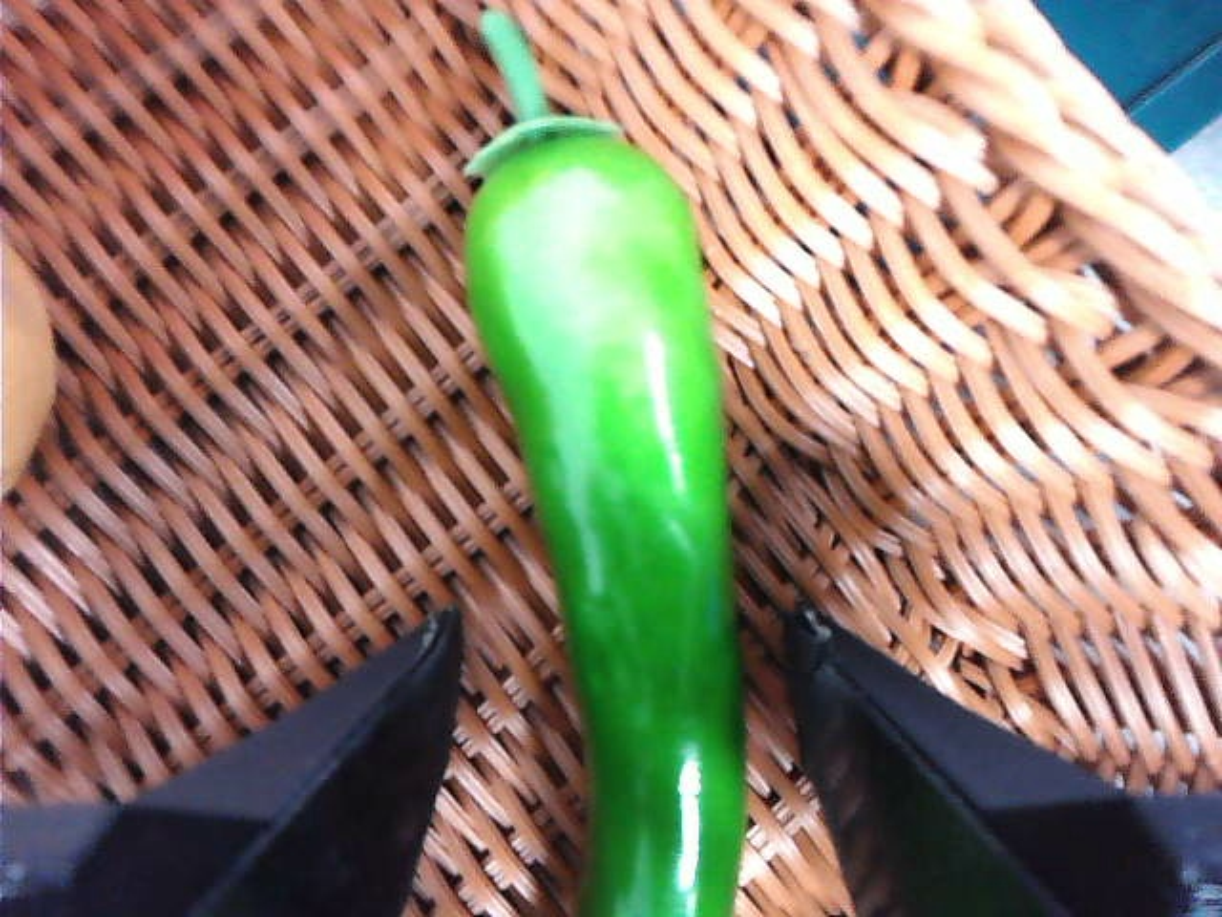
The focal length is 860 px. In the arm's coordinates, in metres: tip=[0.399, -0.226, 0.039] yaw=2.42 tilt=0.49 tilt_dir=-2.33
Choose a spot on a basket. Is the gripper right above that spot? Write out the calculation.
Basket: pixel (287, 381)
Spot straight below the gripper: (632, 668)
Error right in the image: about -0.055 m
Error up in the image: about 0.045 m
Image right, in the arm's axes = (cos(yaw), sin(yaw)) = (cos(2.42), sin(2.42)) = (-0.751, 0.661)
Image up, in the arm's axes = (-sin(yaw), cos(yaw)) = (-0.661, -0.751)
Move = error right * image right + error up * image up = -0.055 * (-0.751, 0.661) + 0.045 * (-0.661, -0.751) = (0.012, -0.070) m
New position = tip + move = (0.399, -0.226) + (0.012, -0.070) = (0.411, -0.296) m
Distance to move = sqrt(0.012^2 + (-0.070)^2) = 0.071 m
Lined up (within 0.02 m)? 0.071 >= 0.02, so no
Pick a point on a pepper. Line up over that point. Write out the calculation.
Pepper: pixel (611, 514)
Spot straight below the gripper: (632, 668)
Error right in the image: about -0.003 m
Error up in the image: about 0.021 m
Image right, in the arm's axes = (cos(yaw), sin(yaw)) = (cos(2.42), sin(2.42)) = (-0.751, 0.661)
Image up, in the arm's axes = (-sin(yaw), cos(yaw)) = (-0.661, -0.751)
Move = error right * image right + error up * image up = -0.003 * (-0.751, 0.661) + 0.021 * (-0.661, -0.751) = (-0.012, -0.018) m
New position = tip + move = (0.399, -0.226) + (-0.012, -0.018) = (0.387, -0.244) m
Distance to move = sqrt((-0.012)^2 + (-0.018)^2) = 0.022 m
Lined up already (within 0.02 m)? 0.022 >= 0.02, so no
